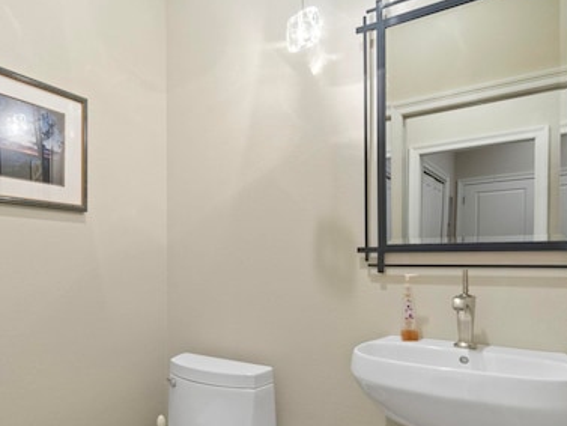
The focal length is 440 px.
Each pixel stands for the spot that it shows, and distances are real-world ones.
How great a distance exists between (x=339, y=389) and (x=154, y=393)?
0.88 meters

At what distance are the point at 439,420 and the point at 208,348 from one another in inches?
41.2

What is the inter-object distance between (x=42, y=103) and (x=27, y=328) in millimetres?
817

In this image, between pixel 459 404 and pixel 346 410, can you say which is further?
pixel 346 410

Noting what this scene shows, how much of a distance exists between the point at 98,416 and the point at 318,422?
885mm

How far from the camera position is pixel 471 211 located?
1516 mm

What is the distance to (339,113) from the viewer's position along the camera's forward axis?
5.62 ft

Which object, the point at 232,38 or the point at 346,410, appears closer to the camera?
the point at 346,410

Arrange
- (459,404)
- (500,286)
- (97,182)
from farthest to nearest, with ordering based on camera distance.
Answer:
(97,182) → (500,286) → (459,404)

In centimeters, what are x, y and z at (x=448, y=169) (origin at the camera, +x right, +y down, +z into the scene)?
(53, -14, 157)

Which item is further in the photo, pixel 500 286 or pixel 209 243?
pixel 209 243

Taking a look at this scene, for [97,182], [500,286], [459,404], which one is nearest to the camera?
[459,404]

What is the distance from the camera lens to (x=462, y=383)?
110 cm

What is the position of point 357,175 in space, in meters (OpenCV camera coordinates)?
(0.26, -0.13, 1.67)

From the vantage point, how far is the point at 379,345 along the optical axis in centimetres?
144

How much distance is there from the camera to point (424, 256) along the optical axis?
5.10ft

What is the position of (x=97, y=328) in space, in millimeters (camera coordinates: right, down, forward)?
(-764, 474, 1657)

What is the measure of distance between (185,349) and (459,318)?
3.83 feet

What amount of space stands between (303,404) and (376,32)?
4.59 feet

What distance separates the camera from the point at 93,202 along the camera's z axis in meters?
1.69

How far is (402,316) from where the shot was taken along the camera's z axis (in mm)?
1543

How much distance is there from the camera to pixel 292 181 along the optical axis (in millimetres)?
1774

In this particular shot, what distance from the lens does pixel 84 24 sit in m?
1.72
